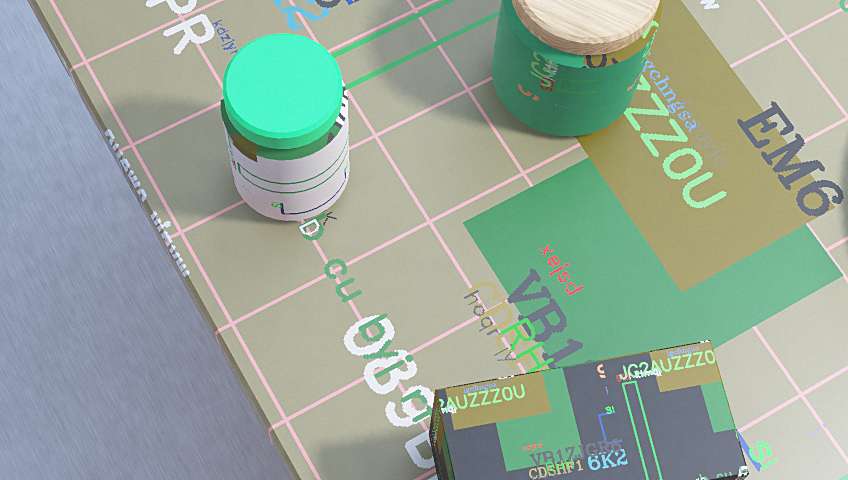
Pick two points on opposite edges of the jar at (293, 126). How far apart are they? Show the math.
Real span ≈ 5.8 cm
Edges: (224, 128), (347, 125)
Apparent span = √((347 - 224)² + (128 - 125)²) = 123 px
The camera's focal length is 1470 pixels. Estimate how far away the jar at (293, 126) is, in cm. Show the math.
Distance from the camera = focal length × real span / apparent span = 1470 × 5.8 / 123 = 69.3 cm
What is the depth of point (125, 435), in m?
1.37
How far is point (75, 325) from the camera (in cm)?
141.3
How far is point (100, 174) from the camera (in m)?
1.48
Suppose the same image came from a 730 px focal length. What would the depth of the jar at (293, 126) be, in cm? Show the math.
Distance from the camera = focal length × real span / apparent span = 730 × 5.8 / 123 = 34.4 cm
